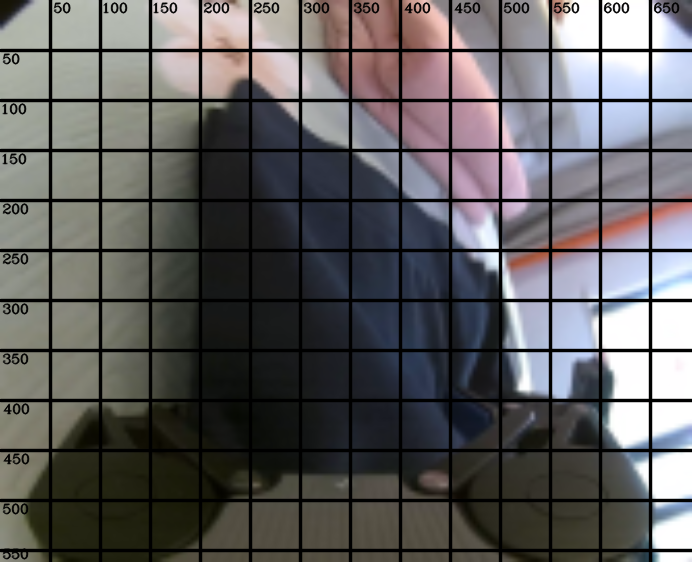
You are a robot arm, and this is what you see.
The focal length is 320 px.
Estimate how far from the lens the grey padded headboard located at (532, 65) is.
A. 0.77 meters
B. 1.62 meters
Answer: A.
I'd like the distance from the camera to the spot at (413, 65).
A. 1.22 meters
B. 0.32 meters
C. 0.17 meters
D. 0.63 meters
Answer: B.
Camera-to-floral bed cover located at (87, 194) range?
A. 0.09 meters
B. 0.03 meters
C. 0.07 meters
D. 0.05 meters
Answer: A.
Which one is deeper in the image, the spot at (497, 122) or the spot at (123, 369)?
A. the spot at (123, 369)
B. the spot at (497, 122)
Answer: B.
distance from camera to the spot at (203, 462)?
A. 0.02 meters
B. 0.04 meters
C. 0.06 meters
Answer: C.
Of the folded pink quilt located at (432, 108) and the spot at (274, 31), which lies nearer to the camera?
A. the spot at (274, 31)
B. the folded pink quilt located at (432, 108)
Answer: A.
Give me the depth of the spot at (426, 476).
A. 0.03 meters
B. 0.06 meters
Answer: B.
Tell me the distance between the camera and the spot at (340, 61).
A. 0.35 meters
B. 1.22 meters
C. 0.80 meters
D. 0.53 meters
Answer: A.
